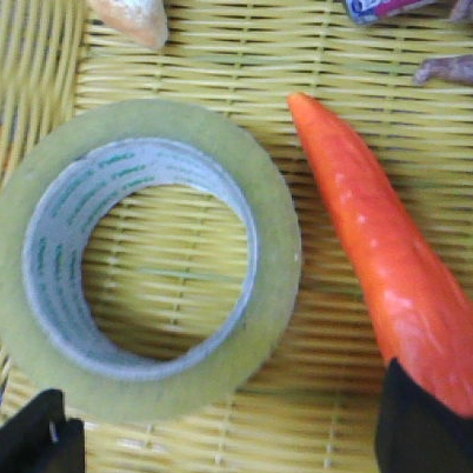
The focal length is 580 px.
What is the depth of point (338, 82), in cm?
24.9
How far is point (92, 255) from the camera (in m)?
0.25
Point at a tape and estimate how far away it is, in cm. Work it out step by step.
Location: (122, 147)
Edges: (142, 100), (142, 419)
Size in the image = 419 - 100 = 319 px
True size ≈ 11.0 cm
Depth = focal length * true size / size in the image = 580 * 11.0 / 319 = 20.0 cm
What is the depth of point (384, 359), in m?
0.21
